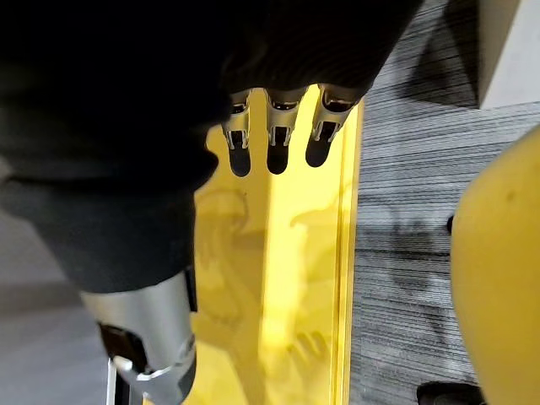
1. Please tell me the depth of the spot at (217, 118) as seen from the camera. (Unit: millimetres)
About 56 mm.
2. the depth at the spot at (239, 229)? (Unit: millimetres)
Maybe 448 mm.
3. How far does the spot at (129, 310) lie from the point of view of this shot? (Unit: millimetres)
Approximately 64 mm.
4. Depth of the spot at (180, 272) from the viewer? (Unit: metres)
I'd estimate 0.067 m.
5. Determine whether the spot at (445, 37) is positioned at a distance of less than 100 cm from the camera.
Yes.
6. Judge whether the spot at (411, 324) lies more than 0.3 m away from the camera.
Yes.
